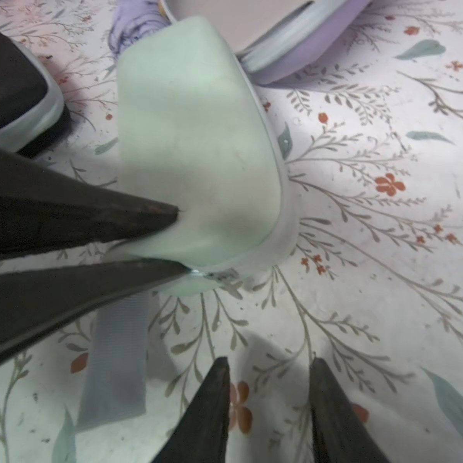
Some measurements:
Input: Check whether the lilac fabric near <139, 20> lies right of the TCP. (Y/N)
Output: N
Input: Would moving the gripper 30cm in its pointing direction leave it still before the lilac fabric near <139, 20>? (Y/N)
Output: N
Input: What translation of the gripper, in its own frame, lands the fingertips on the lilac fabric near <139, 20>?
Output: left: 9.8cm, then up: 13.0cm, then forward: 17.3cm
